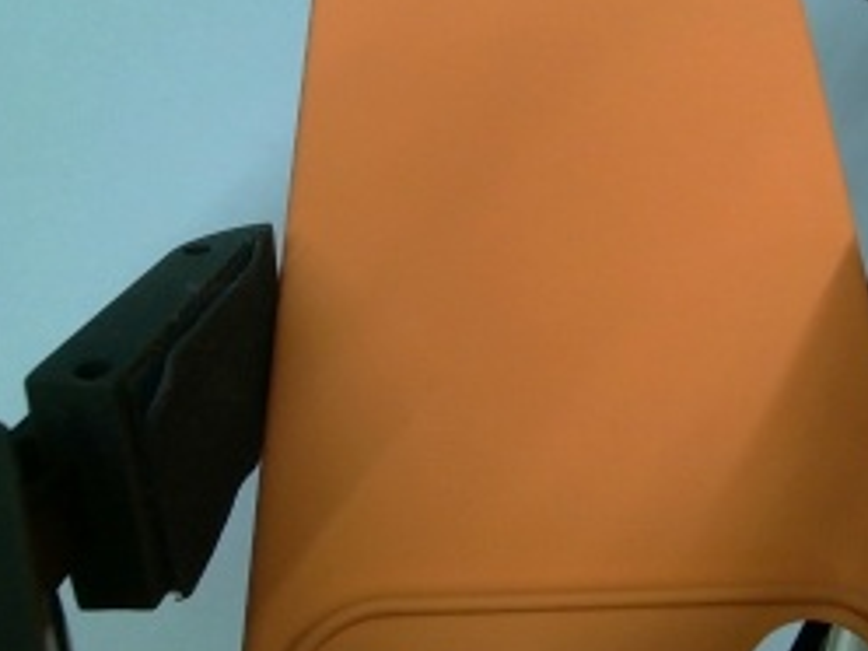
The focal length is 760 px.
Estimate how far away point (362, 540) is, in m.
0.08
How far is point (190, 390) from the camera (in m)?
0.07
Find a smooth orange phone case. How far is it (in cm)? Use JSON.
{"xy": [589, 481], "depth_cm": 8.1}
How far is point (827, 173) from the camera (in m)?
0.10
